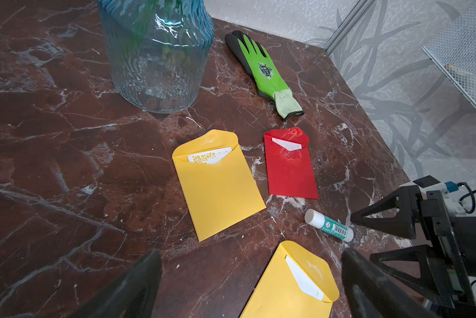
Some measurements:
**how far to the glue stick seen at <329, 225> from the fingertips
Measure in millimeters. No need to be exact. Just the number.**
248

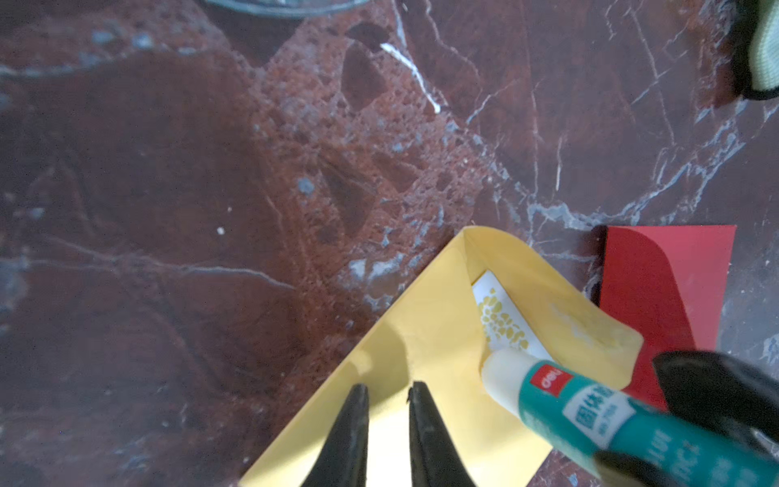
**how far to the glue stick seen at <590, 405> from the fingertips
Measure in millimeters. No need to be exact. Just the number.**
59

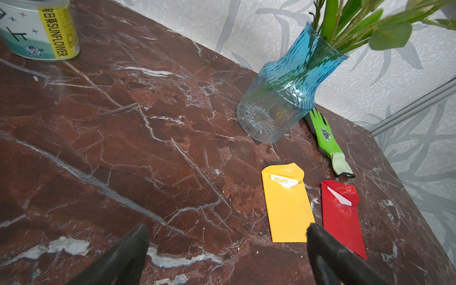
**how far to the can seen at <39, 29> from the fingertips
Measure in millimeters. No need to be exact. Just the number.**
325

